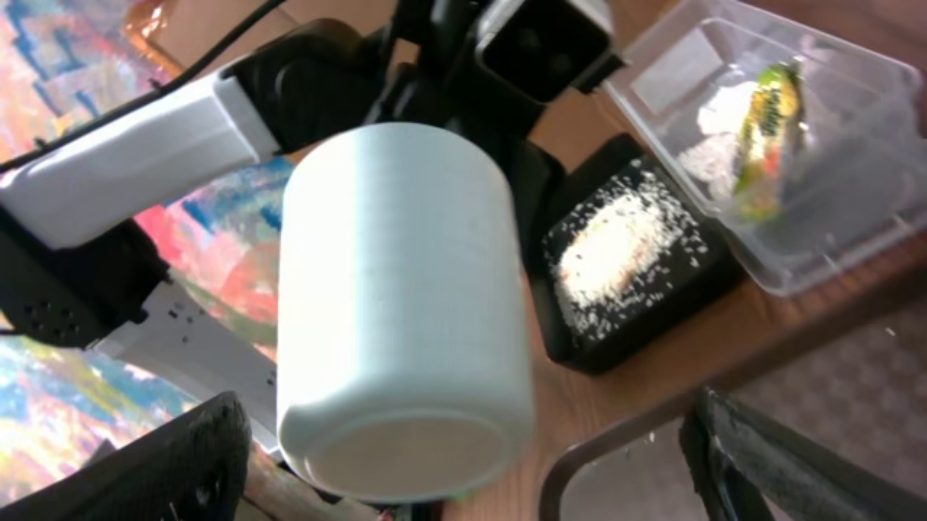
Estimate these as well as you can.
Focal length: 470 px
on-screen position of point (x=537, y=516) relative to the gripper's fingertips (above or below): Below.
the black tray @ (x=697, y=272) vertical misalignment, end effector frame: Down: 0.097 m.
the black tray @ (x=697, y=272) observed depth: 0.378 m.
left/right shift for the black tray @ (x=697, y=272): Right: 0.191 m.
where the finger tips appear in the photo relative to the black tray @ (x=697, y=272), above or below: Below.
